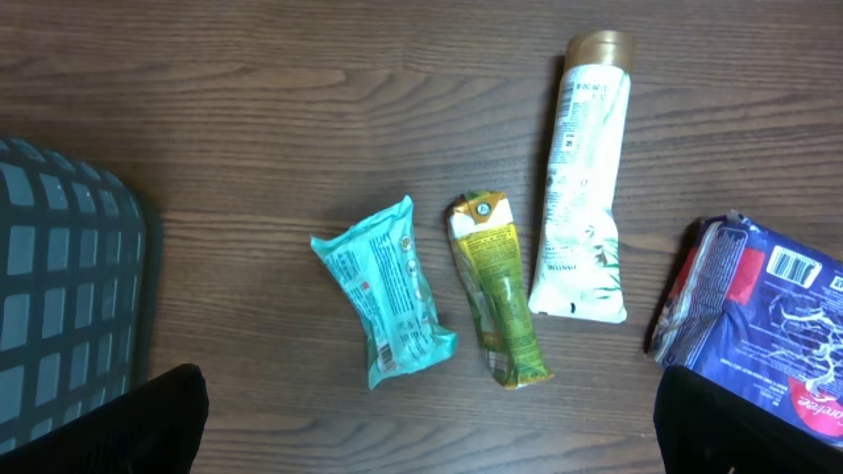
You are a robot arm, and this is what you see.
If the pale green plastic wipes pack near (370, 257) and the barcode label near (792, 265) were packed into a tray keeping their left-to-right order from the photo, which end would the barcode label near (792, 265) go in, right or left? Right
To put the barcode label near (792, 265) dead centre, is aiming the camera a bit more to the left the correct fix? No
